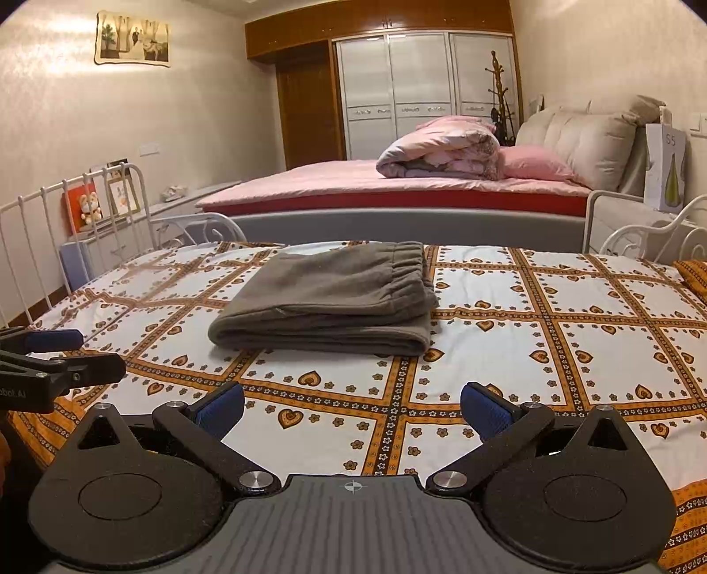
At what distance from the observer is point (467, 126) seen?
132.0 cm

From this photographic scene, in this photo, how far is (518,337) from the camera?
396mm

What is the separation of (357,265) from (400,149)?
1.054 meters

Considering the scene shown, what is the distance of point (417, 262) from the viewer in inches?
17.24

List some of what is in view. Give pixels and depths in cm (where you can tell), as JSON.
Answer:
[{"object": "white metal bed rail", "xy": [79, 207]}, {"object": "white wardrobe", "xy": [423, 84], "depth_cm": 311.7}]

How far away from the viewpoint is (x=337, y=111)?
3516mm

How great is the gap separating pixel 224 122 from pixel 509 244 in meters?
3.559

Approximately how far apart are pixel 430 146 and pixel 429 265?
880 mm

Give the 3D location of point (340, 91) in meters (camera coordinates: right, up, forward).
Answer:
(-0.178, 2.598, 3.390)

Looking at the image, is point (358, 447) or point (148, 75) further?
point (148, 75)

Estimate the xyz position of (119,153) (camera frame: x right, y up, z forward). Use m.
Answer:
(-2.009, 1.293, 2.044)

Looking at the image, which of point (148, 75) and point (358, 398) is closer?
point (358, 398)

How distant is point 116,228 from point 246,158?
2.325m

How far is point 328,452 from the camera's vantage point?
0.899 ft

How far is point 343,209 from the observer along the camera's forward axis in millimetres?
1285

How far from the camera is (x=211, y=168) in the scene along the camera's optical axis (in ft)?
10.473

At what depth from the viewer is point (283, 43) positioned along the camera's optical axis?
3170 millimetres
